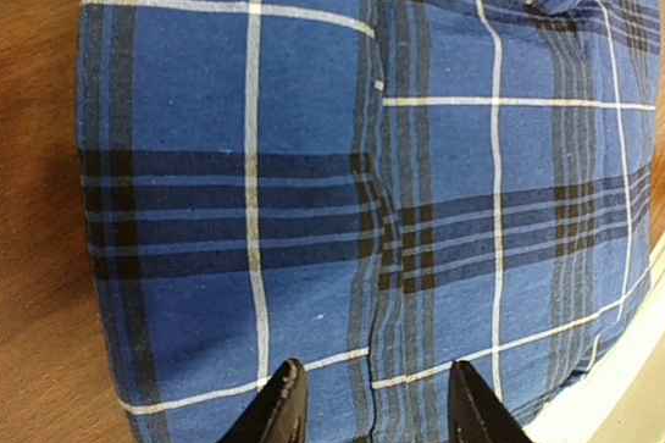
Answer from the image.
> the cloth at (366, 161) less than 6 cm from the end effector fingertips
No.
